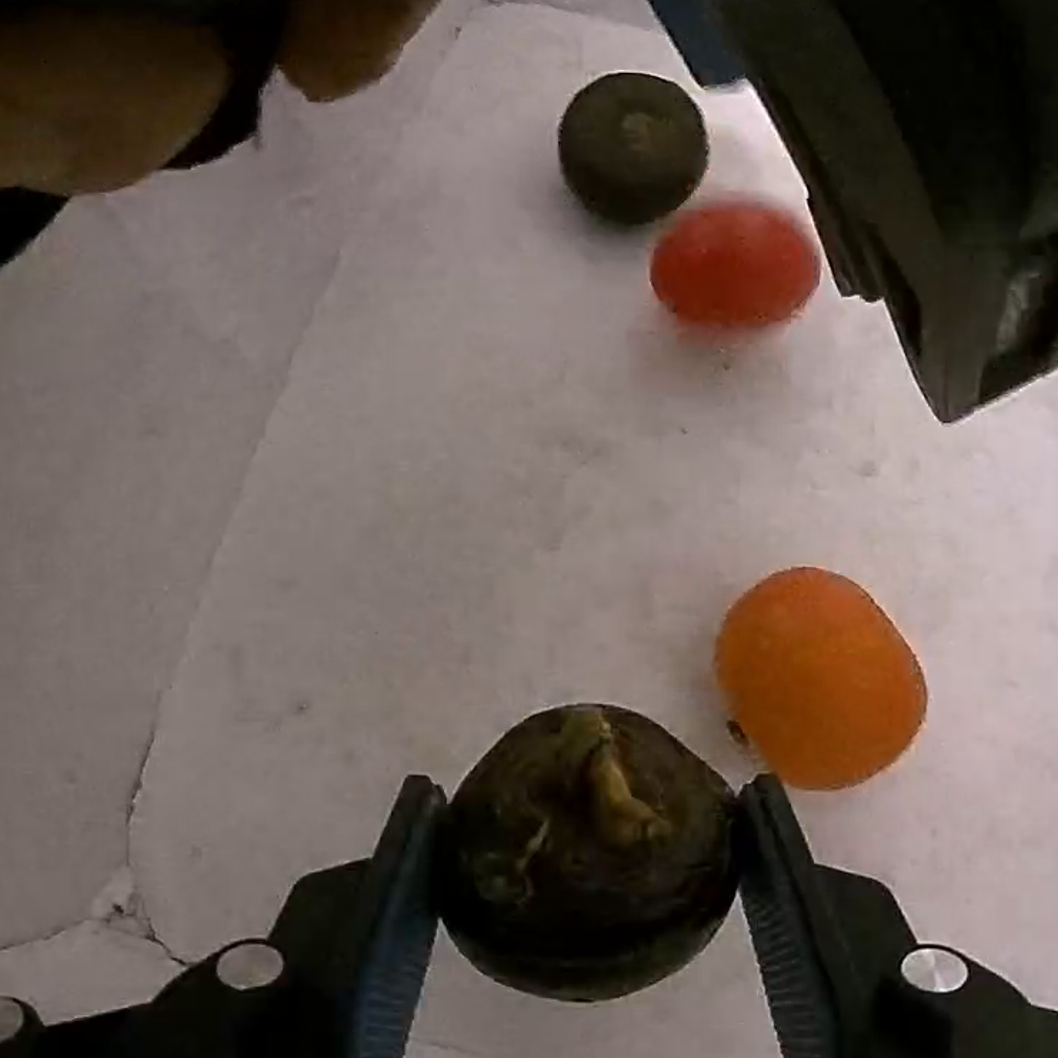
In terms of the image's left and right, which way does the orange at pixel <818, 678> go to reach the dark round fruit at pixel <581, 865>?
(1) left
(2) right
1
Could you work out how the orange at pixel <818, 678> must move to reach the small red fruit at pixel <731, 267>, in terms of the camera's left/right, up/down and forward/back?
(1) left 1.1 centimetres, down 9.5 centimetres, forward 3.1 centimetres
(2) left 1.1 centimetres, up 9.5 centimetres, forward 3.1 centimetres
2
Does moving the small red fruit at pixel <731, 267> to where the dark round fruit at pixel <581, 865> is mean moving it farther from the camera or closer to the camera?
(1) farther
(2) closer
2
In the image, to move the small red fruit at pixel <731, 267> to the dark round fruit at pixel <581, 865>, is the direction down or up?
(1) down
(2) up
1
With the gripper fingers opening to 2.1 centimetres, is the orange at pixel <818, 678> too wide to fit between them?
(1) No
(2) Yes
2
